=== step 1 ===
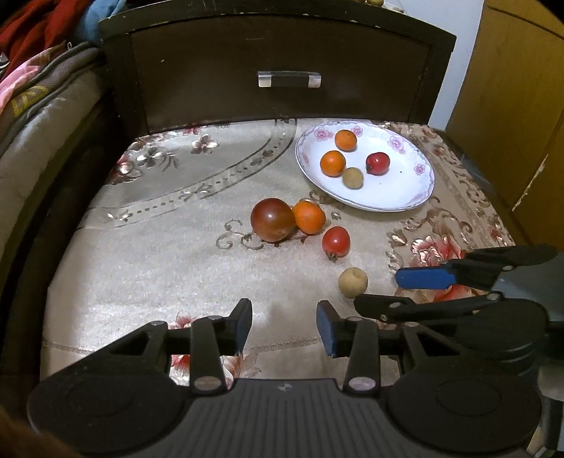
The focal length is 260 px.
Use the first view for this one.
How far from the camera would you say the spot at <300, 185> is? approx. 0.315 meters
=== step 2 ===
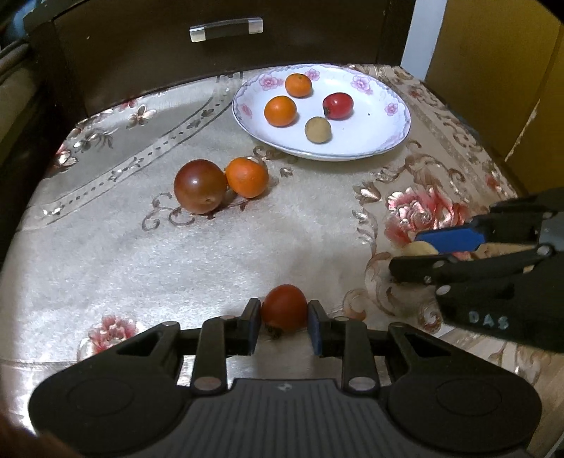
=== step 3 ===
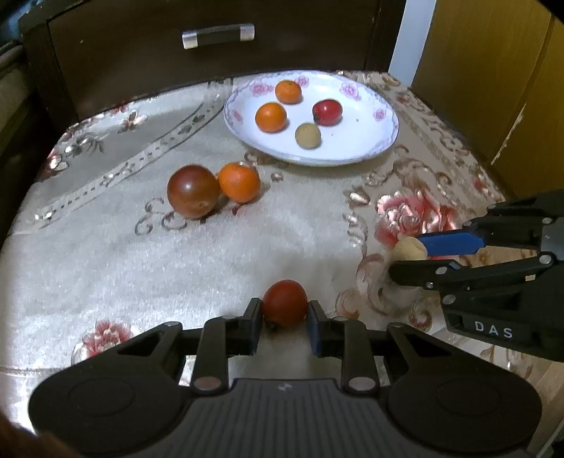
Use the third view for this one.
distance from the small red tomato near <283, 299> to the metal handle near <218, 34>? approx. 0.310 meters
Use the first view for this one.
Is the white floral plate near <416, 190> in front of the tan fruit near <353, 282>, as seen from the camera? no
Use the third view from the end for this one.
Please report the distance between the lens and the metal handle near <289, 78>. approx. 0.315 meters
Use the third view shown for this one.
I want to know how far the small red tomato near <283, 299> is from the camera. approx. 0.141 meters
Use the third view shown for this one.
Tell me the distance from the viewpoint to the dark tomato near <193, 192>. approx. 0.182 meters
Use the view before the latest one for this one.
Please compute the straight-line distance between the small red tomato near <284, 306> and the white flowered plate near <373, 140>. approx. 0.189 meters
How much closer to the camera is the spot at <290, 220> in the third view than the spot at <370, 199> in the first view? 0.088 meters
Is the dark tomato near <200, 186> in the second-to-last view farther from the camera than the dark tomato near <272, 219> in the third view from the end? no
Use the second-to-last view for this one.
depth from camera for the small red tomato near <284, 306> approx. 0.142 meters
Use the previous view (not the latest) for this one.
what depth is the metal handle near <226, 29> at approx. 0.230 meters
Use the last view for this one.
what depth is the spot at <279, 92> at approx. 0.270 meters
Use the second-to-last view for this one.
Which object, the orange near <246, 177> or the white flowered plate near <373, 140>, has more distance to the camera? the white flowered plate
